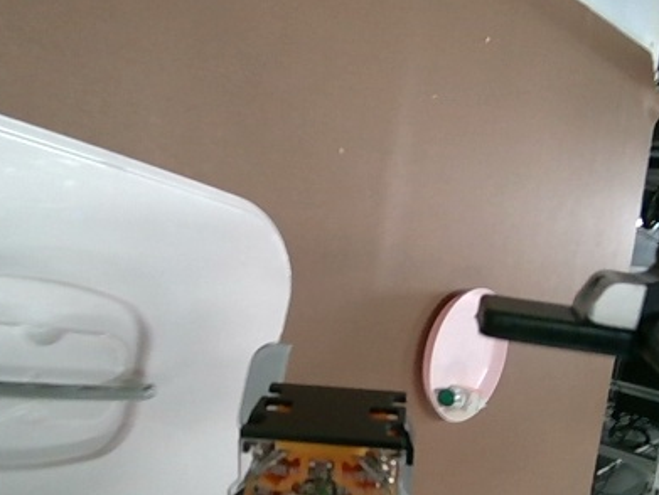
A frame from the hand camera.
What distance is the surface at column 337, row 31 from the camera at? A rough figure will do. Answer: 65cm
How far is the surface at column 348, row 276 beyond the surface at column 380, row 463 as seen from the camera? A rough figure will do. Answer: 58cm
Who is nearer to the camera, the surface at column 0, row 255 or the surface at column 482, row 7? Answer: the surface at column 0, row 255
The surface at column 309, row 125 is how far from the camera? A rough figure will do. Answer: 64cm
From this vantage point, how far off is the surface at column 9, row 275? A rough figure will do. Answer: 32cm
Not the pixel distance, the real one: how far is the surface at column 0, row 255 from the surface at column 309, row 125? A rough figure will do. Answer: 37cm
How far is the surface at column 337, row 31 from the surface at column 482, row 7? A rough figure will do. Answer: 25cm
